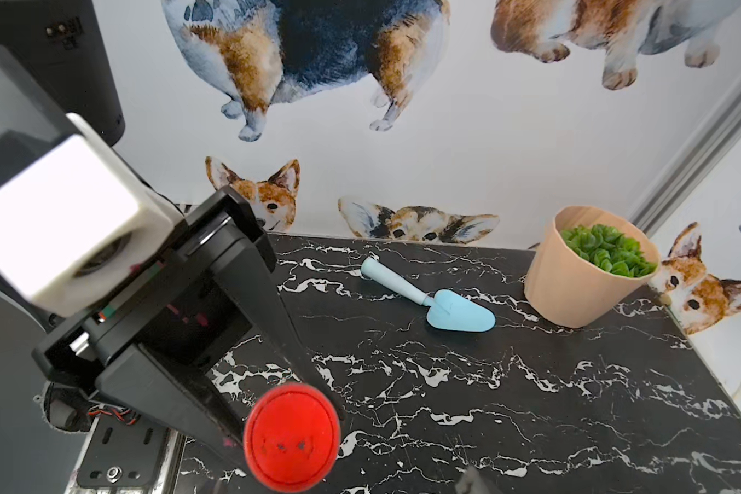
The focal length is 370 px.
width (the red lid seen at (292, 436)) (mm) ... 31
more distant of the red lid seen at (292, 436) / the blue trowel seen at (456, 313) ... blue trowel
